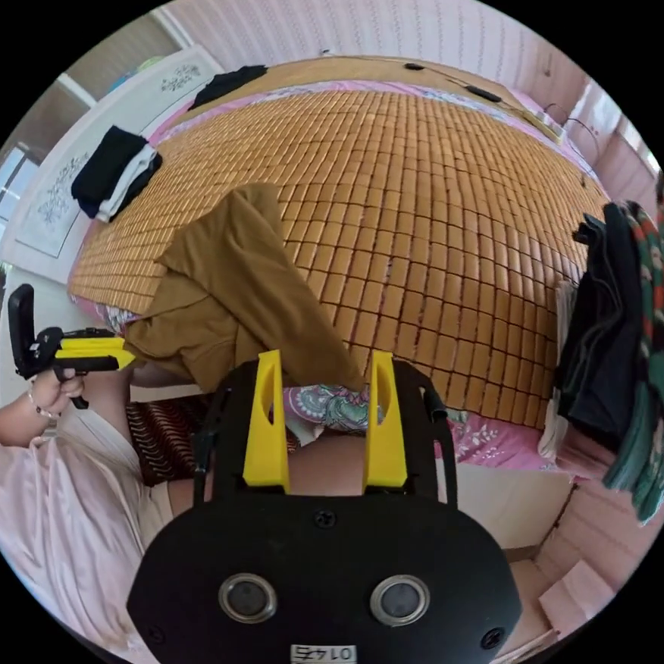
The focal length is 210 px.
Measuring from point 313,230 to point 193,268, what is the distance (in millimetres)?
174

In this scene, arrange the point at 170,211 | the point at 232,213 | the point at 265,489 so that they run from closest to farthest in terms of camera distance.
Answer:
the point at 265,489 < the point at 232,213 < the point at 170,211

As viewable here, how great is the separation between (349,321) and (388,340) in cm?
4.5

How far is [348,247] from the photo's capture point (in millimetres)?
237

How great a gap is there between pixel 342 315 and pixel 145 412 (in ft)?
1.272

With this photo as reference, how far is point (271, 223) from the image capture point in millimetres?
257

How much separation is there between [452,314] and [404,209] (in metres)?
0.146

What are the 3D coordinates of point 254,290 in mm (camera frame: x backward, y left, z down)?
(-235, 90, -49)

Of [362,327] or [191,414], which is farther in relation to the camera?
[191,414]

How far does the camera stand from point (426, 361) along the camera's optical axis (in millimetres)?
199

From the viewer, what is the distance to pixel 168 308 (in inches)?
9.71

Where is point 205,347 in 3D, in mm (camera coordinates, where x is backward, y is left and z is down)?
(-233, 157, 17)

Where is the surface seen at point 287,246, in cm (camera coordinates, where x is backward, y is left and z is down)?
(-24.8, 5.4, -10.6)

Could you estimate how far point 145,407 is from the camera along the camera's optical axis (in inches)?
11.16

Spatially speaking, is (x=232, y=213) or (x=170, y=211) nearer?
(x=232, y=213)

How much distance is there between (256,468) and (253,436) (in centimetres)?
1.2

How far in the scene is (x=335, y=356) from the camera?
8.18 inches

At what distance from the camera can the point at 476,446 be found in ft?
0.587

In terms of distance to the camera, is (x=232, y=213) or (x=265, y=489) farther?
(x=232, y=213)

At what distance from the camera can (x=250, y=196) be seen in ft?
0.861

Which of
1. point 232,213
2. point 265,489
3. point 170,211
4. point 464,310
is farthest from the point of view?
point 170,211

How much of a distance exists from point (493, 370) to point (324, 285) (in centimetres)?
20.6

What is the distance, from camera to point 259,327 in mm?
227
